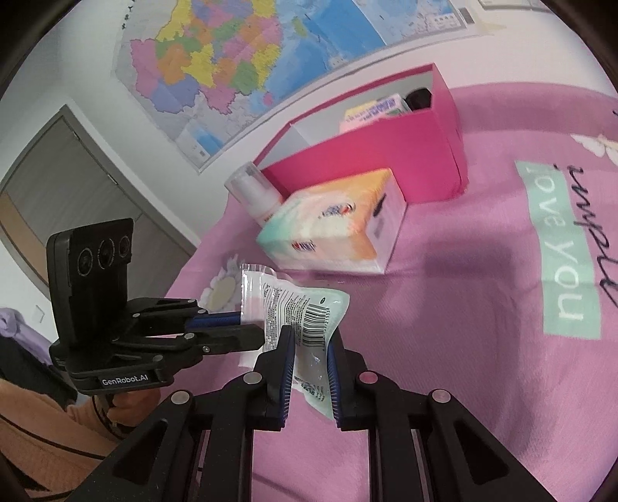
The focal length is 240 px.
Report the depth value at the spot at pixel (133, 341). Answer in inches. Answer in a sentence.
Looking through the camera, the spot at pixel (133, 341) is about 4.5 in away.
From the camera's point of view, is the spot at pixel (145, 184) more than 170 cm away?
No.
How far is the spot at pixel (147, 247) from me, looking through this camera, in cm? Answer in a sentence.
Along the camera's viewing axis, the spot at pixel (147, 247) is 123.6 cm out.
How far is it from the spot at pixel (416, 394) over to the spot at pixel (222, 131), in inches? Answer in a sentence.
Taking depth into account, the spot at pixel (416, 394) and the spot at pixel (222, 131) are 27.6 in apart.
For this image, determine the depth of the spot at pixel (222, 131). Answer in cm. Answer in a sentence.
Measured from the camera, the spot at pixel (222, 131) is 54.4 cm away.
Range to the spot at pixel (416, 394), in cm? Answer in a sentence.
Seen from the camera, the spot at pixel (416, 394) lies at a depth of 6.9 cm.
